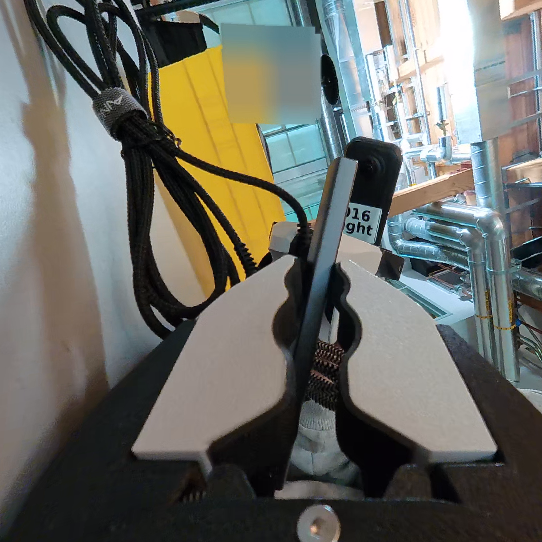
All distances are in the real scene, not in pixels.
The estimated distance from the spot at pixel column 138, row 337 to the spot at pixel column 235, row 451 is 97 millimeters.
Of the spot at pixel column 235, row 451 and the spot at pixel column 180, row 154, the shallower in depth is the spot at pixel column 235, row 451.
In camera coordinates, the spot at pixel column 138, row 337 has a depth of 152 millimeters.
The offset in depth of the spot at pixel column 513, row 388 relative to the spot at pixel column 351, row 534 is 20 millimeters.
A straight line from the spot at pixel column 369, row 288 to the spot at pixel column 322, row 374 would be 39 millimeters long.
